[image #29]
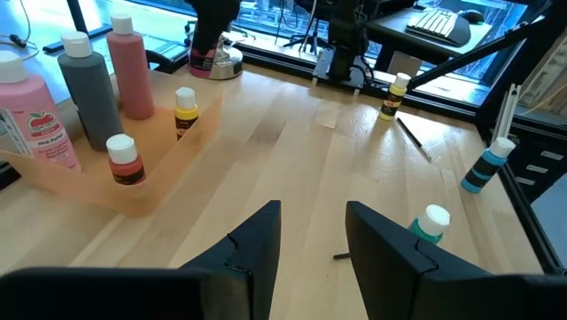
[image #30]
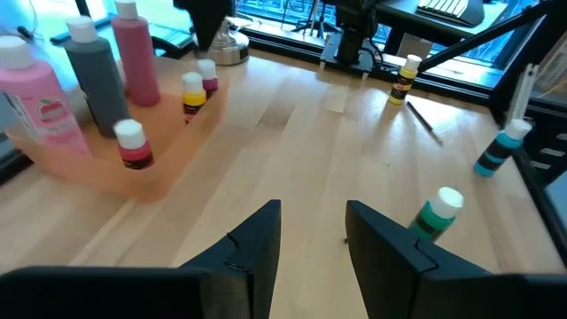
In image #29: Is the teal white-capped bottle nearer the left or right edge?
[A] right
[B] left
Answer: [A] right
